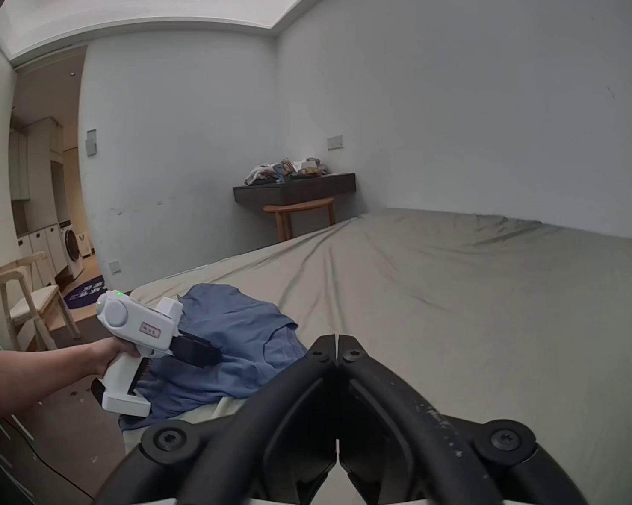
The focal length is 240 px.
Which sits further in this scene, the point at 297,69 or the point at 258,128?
the point at 258,128

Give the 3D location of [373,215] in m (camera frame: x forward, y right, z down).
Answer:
(1.377, 0.337, -0.217)

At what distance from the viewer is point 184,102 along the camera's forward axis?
5.452 ft

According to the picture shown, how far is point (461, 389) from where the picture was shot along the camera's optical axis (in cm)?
26.9

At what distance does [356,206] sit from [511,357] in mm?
1574

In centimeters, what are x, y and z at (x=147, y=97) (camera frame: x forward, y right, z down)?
(145.3, -147.4, -124.5)

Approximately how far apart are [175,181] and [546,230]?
2.50 m

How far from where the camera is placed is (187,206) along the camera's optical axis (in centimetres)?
191.3

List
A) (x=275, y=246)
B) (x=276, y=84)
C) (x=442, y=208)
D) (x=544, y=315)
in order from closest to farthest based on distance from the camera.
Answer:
1. (x=544, y=315)
2. (x=275, y=246)
3. (x=442, y=208)
4. (x=276, y=84)

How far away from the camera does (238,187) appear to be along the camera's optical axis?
2036 millimetres

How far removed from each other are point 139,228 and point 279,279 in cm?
169.6

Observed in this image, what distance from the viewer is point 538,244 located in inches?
24.58

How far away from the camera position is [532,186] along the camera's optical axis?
2.600ft

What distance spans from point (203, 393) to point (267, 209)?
1223mm

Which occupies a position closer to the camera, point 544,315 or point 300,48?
point 544,315

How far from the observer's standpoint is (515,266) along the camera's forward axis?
1.765 ft

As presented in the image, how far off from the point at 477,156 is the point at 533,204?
37.4 centimetres

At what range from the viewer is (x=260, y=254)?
94.5 centimetres

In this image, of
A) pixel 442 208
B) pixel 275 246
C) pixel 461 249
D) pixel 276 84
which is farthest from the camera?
pixel 276 84

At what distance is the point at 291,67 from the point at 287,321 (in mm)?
2342

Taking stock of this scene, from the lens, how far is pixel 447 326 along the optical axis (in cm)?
40.2

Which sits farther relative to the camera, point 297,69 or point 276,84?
point 276,84

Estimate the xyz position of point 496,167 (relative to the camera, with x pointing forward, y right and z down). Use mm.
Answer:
(914, 876, -404)
